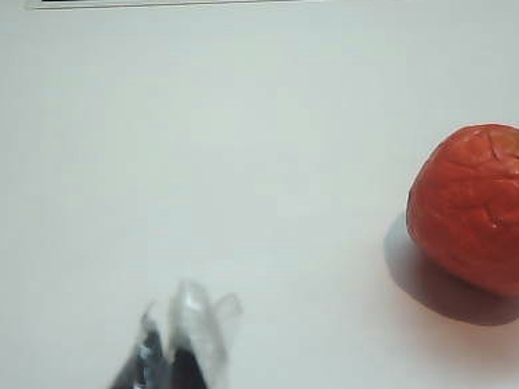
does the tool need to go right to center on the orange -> Yes
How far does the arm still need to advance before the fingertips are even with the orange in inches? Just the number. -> 5.2
